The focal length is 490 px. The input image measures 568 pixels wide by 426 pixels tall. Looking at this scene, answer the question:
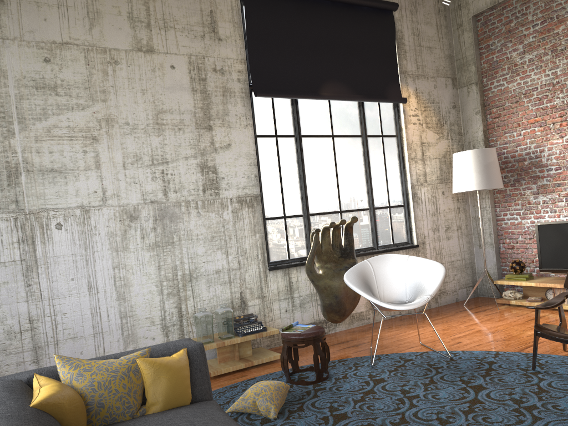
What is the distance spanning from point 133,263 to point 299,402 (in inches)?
91.1

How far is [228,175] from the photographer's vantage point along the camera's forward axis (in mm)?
5781

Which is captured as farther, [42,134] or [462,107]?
[462,107]

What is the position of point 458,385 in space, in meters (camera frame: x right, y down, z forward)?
(1.44, 1.30, 4.07)

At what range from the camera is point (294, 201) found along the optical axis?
635 centimetres

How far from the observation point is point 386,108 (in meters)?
7.22

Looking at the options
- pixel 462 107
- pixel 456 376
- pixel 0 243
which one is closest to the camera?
pixel 456 376

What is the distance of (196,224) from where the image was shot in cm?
556

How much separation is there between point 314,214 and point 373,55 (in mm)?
2473

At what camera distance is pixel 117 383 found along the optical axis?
2517 mm

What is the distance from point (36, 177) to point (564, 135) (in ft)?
21.2

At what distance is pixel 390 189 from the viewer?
7.19 meters

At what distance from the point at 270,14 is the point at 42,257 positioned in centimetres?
390

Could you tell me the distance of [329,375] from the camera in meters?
4.64

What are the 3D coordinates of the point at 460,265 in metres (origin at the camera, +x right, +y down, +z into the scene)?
(2.77, 0.57, 7.72)

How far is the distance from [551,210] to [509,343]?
104 inches

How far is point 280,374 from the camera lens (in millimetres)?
4893

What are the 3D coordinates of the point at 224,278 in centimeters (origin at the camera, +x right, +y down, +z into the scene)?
(-69, 58, 570)

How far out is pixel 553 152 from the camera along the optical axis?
6755 millimetres

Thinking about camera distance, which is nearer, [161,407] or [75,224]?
[161,407]

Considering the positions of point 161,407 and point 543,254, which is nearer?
point 161,407

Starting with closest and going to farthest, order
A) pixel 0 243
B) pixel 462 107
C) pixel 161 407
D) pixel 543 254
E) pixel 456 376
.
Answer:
pixel 161 407
pixel 456 376
pixel 0 243
pixel 543 254
pixel 462 107

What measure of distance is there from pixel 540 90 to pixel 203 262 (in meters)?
5.17
